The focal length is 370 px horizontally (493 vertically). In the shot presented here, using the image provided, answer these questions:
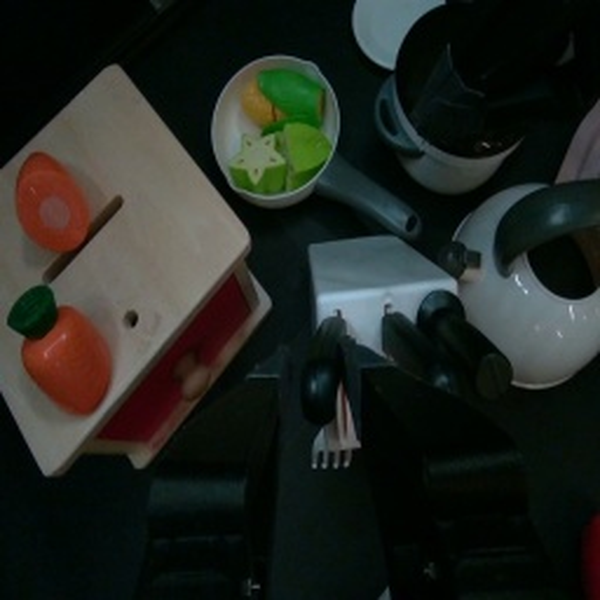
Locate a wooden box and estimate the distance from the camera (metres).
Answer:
(118, 258), 0.206 metres

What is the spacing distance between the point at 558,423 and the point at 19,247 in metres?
0.365

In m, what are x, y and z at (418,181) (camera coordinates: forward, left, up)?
(0.295, -0.094, 0.074)

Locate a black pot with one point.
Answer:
(467, 94)

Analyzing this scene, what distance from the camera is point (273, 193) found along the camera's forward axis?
301mm

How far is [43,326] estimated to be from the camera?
0.548 ft

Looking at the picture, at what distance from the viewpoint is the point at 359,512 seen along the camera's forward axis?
26.1 cm

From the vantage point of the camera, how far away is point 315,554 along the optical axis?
25.7cm

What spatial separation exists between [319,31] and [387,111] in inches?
4.97

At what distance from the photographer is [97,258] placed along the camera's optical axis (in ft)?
0.681

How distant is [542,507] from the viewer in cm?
25.2

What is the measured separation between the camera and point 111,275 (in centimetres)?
20.5

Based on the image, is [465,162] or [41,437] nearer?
[41,437]

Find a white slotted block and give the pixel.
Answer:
[376, 282]

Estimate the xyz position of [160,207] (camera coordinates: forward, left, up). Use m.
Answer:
(0.210, 0.081, 0.041)

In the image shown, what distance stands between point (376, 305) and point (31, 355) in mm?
159

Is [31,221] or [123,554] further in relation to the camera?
[123,554]

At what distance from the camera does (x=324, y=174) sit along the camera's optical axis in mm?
288

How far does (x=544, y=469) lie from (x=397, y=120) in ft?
0.709
